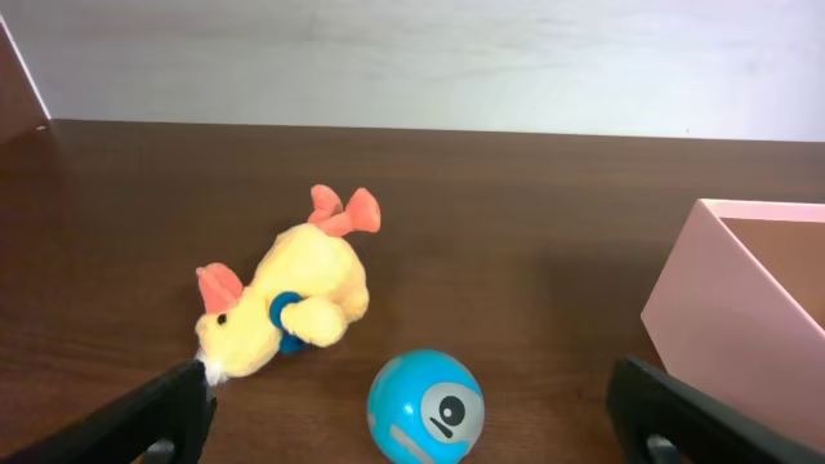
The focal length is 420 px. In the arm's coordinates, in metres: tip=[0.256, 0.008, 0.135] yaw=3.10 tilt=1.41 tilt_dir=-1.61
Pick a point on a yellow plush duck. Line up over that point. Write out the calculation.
Yellow plush duck: pixel (285, 303)
Going straight down, the gripper lands: below the picture
Offset right in the picture ≈ -0.075 m
Offset up in the picture ≈ 0.119 m
Picture right, in the arm's axes = (cos(yaw), sin(yaw)) = (cos(3.10), sin(3.10)) = (-0.999, 0.042)
Picture up, in the arm's axes = (-sin(yaw), cos(yaw)) = (-0.042, -0.999)
Move = offset right × picture right + offset up × picture up = -0.075 × (-0.999, 0.042) + 0.119 × (-0.042, -0.999) = (0.070, -0.122) m
New position = tip + move = (0.256, 0.008) + (0.070, -0.122) = (0.326, -0.114) m
Length of the move = √(0.070² + (-0.122)²) = 0.141 m
Lined up to begin with (within 0.02 m)? 0.141 ≥ 0.02, so no
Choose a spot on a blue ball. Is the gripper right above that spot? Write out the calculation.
Blue ball: pixel (426, 406)
Going straight down, the gripper lands: below the picture
Offset right in the picture ≈ 0.007 m
Offset up in the picture ≈ 0.049 m
Picture right, in the arm's axes = (cos(yaw), sin(yaw)) = (cos(3.10), sin(3.10)) = (-0.999, 0.042)
Picture up, in the arm's axes = (-sin(yaw), cos(yaw)) = (-0.042, -0.999)
Move = offset right × picture right + offset up × picture up = 0.007 × (-0.999, 0.042) + 0.049 × (-0.042, -0.999) = (-0.009, -0.049) m
New position = tip + move = (0.256, 0.008) + (-0.009, -0.049) = (0.247, -0.041) m
Length of the move = √((-0.009)² + (-0.049)²) = 0.050 m
Lined up (within 0.02 m)? 0.050 ≥ 0.02, so no
